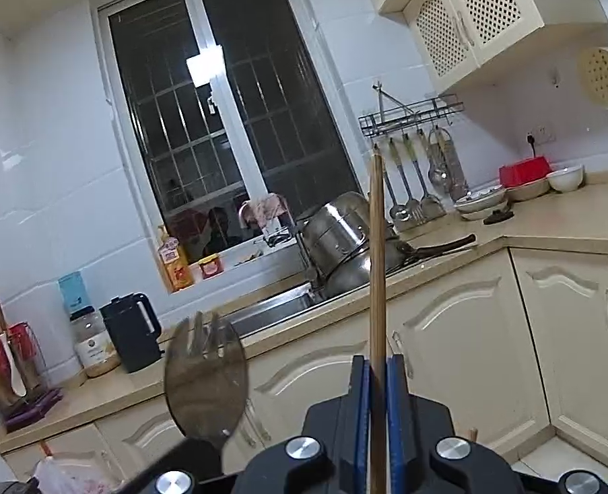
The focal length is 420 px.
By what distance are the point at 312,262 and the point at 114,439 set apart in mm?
858

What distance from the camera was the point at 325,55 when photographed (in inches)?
64.45

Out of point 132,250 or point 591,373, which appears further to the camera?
point 132,250

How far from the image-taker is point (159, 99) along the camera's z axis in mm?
1628

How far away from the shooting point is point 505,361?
112.0 centimetres

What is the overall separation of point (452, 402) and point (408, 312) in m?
0.320

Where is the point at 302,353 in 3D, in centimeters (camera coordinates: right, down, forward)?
(-0.8, 27.0, 104.7)

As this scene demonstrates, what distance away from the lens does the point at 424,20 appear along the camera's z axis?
1481mm

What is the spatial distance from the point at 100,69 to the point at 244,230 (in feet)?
3.111

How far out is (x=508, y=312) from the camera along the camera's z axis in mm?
1110

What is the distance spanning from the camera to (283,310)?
53.10 inches

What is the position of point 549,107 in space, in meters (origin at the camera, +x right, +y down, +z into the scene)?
(0.948, -0.575, 1.379)

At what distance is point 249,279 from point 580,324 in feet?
3.859

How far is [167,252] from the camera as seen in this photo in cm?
157.5

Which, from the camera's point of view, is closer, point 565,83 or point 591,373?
point 591,373

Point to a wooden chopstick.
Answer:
(375, 280)

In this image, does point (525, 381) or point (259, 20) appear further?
point (259, 20)

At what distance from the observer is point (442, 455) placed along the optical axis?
2.82 inches
